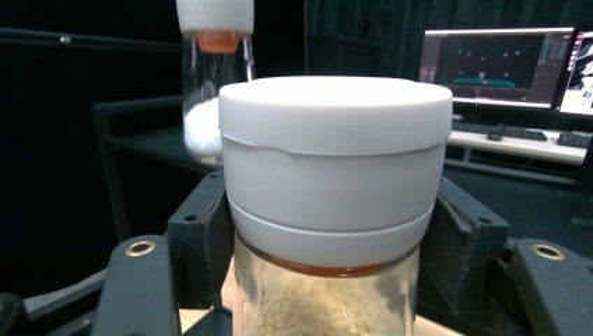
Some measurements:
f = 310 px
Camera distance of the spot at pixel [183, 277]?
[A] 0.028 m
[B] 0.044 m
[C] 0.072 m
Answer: C
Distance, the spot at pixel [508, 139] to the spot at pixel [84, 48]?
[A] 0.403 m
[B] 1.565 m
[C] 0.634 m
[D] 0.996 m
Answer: B
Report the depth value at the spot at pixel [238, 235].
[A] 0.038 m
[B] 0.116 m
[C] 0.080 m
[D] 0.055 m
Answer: C
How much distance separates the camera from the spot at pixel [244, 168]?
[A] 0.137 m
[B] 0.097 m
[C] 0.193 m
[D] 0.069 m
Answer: D
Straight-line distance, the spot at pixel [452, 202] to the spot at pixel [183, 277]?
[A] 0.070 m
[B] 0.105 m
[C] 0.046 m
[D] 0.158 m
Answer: A
